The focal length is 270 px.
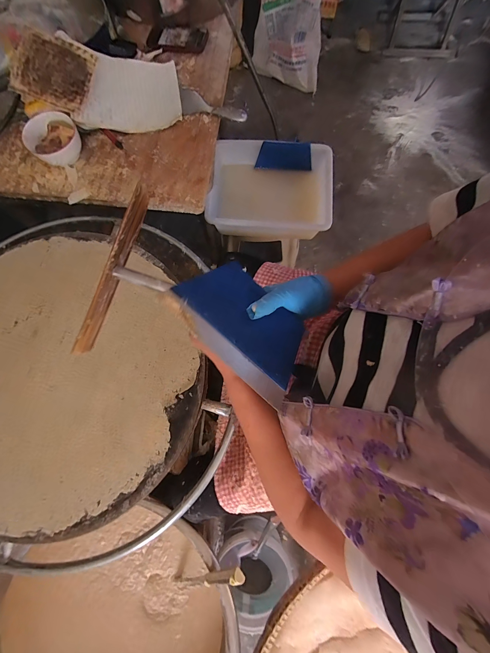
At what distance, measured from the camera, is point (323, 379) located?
0.35 metres

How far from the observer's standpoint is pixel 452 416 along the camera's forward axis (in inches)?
7.46

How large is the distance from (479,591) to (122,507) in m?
0.49

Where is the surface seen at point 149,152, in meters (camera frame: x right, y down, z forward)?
(-0.232, -0.425, 0.652)

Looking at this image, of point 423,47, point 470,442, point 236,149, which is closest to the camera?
point 470,442

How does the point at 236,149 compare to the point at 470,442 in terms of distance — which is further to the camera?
the point at 236,149

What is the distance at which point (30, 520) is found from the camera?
1.509 feet

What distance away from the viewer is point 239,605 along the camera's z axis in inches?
32.29

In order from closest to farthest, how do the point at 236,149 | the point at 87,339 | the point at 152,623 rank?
the point at 87,339, the point at 152,623, the point at 236,149

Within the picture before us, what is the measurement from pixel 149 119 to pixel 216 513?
0.93 metres

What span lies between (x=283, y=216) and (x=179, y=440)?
32.91 inches

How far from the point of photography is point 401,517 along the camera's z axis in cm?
21.0

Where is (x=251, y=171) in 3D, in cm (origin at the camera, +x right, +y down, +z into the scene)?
(2.0, -51.1, 87.9)

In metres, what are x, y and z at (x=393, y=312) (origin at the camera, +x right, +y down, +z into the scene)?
(0.144, -0.013, 0.259)

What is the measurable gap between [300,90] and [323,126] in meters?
0.23

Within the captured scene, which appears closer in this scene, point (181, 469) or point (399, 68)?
point (181, 469)

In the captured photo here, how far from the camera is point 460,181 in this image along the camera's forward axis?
3.750ft

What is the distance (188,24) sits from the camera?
76.3 centimetres

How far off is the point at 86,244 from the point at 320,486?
0.62 m

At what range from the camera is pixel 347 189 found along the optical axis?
1192 millimetres

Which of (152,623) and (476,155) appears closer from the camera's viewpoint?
(152,623)

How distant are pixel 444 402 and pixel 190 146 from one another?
733 mm

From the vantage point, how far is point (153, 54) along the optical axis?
729mm
